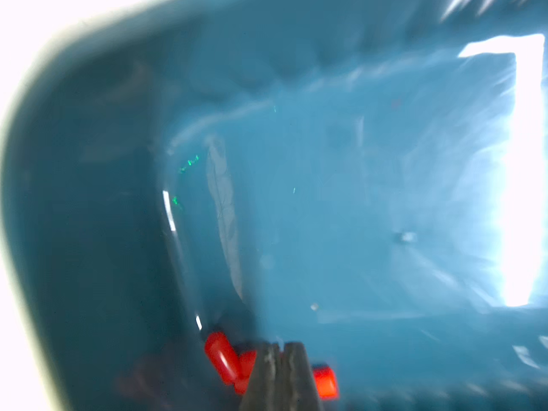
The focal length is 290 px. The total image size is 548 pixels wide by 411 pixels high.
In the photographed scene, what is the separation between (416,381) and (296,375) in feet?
0.298

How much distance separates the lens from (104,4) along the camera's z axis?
13.1cm

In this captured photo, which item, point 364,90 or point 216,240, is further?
point 216,240

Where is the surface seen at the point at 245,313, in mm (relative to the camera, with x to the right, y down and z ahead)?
(-14, 51, 146)

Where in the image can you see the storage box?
(87, 229)

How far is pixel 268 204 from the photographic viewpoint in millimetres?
133

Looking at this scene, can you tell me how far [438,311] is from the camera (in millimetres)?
128

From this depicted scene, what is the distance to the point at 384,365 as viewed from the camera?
0.137m

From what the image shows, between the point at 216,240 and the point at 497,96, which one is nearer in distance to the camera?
the point at 497,96

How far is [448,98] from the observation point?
4.29 inches

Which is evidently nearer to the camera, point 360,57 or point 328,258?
point 360,57

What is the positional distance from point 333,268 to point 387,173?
0.156 feet

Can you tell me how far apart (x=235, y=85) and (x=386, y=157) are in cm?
7.0

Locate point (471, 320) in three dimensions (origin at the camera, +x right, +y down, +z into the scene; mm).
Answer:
(88, 48, 125)

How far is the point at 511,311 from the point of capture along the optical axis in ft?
0.397

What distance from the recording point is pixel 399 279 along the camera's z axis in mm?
129

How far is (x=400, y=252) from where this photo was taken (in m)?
0.127

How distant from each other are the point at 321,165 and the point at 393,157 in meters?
0.030
